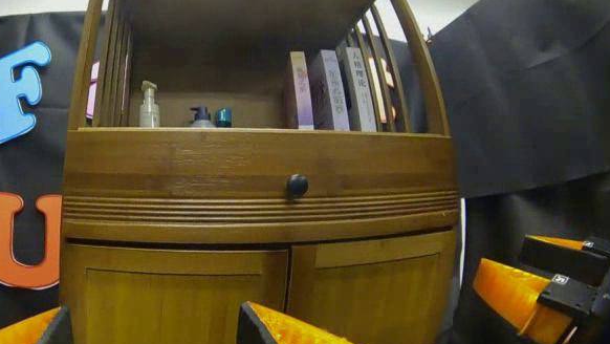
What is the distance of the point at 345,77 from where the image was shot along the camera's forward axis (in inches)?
28.83

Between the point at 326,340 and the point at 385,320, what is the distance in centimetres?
37.6

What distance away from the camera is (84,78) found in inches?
13.39

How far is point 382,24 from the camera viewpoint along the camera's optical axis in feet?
2.179

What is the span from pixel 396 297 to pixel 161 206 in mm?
350

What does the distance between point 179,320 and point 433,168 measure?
0.402 m

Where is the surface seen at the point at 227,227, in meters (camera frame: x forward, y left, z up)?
(0.347, 0.080, -0.067)

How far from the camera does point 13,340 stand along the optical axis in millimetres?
72

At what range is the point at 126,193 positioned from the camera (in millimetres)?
312

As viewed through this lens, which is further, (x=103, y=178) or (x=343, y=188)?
(x=343, y=188)

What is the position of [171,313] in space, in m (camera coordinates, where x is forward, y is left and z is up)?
(0.323, 0.134, -0.182)

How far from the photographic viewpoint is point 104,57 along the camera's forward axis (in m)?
0.435

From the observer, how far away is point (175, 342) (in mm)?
324

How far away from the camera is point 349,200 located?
40.8cm

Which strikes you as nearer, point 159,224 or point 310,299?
point 159,224

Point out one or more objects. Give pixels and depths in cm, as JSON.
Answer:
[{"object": "round dark knob", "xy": [297, 185], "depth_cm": 37.4}]

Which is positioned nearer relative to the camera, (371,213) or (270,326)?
(270,326)

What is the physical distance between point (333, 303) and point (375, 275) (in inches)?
2.72
